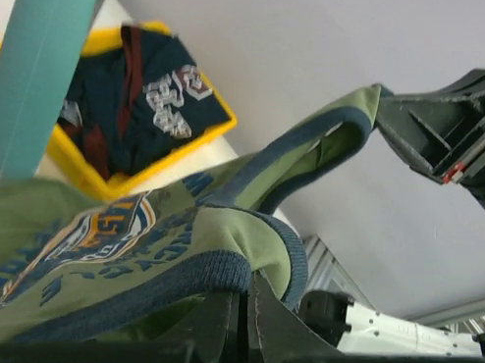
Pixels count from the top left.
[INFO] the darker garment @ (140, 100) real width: 193mm
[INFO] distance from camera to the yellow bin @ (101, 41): 625mm
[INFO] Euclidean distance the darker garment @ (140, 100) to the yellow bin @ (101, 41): 122mm
